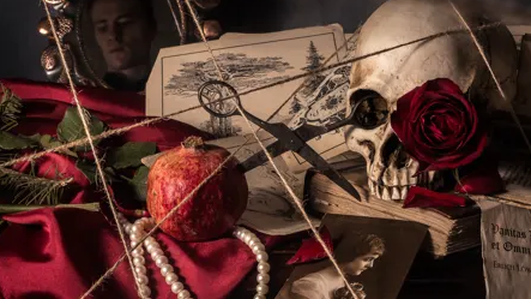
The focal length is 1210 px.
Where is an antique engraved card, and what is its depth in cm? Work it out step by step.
Position in the image: (259, 83)
Endpoints: (149, 81), (345, 85)
Span in the image = sqrt((345 - 149)^2 + (85 - 81)^2) = 196 px
Physical span: about 19.7 cm
Distance from the camera = focal length * physical span / span in the image = 1210 * 19.7 / 196 = 121.6 cm
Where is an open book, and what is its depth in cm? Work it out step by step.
Position in the image: (374, 207)
Endpoints: (306, 180), (480, 239)
Span in the image = sqrt((480 - 306)^2 + (239 - 180)^2) = 184 px
Physical span: about 14.4 cm
Distance from the camera = focal length * physical span / span in the image = 1210 * 14.4 / 184 = 94.7 cm
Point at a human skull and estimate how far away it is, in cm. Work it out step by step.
Position in the image: (417, 72)
Endpoints: (369, 187), (463, 12)
Span in the image = sqrt((463 - 369)^2 + (187 - 12)^2) = 199 px
Physical span: about 15.7 cm
Distance from the camera = focal length * physical span / span in the image = 1210 * 15.7 / 199 = 95.5 cm
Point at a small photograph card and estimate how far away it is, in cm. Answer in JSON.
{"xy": [329, 292], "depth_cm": 87.5}
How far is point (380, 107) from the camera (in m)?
0.984
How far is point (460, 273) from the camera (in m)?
0.913
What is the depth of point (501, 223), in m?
0.934
